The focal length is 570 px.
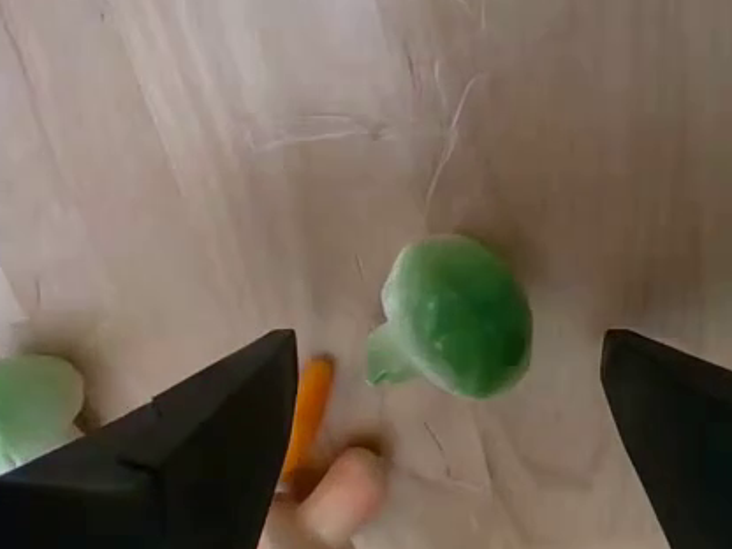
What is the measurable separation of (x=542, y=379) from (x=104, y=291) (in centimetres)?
9.4

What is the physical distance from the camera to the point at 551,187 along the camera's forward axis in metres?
0.101

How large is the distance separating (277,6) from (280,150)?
0.96 inches

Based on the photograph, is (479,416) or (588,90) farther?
(479,416)

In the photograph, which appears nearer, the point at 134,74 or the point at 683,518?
the point at 683,518

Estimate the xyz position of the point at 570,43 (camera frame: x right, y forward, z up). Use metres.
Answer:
(0.034, 0.091, 0.038)

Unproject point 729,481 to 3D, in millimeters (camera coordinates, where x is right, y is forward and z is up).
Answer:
(47, 70, -27)

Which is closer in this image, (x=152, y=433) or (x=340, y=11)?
(x=152, y=433)

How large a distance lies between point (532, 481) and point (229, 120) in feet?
0.327

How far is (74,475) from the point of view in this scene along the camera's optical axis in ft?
0.193

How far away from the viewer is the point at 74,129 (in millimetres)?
111

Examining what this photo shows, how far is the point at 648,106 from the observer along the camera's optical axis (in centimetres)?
9.3

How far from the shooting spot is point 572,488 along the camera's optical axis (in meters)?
0.126

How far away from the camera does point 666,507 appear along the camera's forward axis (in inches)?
3.37

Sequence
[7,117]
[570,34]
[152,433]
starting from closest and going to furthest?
[152,433], [570,34], [7,117]

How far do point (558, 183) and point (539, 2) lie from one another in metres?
0.030

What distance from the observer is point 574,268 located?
4.17 inches

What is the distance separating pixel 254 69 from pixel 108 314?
6.3 cm

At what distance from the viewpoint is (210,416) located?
72 mm

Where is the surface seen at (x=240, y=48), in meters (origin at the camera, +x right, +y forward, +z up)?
(-0.022, 0.100, 0.039)

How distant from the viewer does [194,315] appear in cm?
12.3

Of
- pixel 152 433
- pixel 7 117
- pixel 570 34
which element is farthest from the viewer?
pixel 7 117
